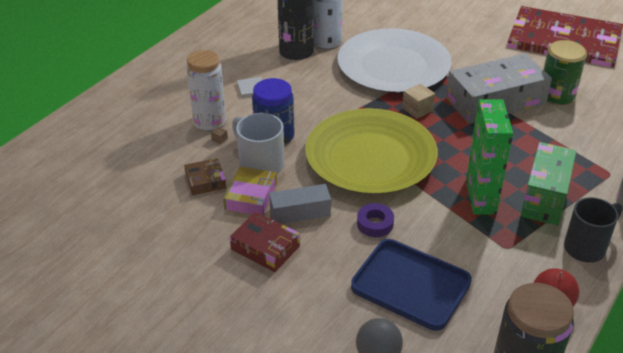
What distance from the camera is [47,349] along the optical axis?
1175 mm

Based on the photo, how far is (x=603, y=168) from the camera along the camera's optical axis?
1469 mm

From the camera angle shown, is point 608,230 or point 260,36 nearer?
point 608,230

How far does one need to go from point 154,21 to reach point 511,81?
2.023 meters

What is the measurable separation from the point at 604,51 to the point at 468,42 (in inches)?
11.30

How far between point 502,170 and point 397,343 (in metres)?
0.365

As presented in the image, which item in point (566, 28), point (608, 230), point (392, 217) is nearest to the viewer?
point (608, 230)

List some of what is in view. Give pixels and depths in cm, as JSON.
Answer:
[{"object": "mug", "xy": [260, 150], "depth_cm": 141.0}, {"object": "cube", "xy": [219, 135], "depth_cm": 151.2}]

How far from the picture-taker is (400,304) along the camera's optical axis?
1230mm

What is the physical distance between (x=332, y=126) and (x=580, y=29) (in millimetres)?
654

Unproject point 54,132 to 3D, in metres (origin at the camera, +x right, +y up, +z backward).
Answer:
(-0.496, 0.086, -1.558)

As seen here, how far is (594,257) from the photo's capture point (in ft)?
4.231

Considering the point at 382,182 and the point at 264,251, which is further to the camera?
the point at 382,182

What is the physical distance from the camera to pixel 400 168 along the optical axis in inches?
57.61

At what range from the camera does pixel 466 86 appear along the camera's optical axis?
1.549 m

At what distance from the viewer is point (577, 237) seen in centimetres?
127.6

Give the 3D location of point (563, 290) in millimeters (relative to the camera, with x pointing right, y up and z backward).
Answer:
(368, -167, -1179)

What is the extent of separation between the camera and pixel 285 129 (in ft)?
4.897
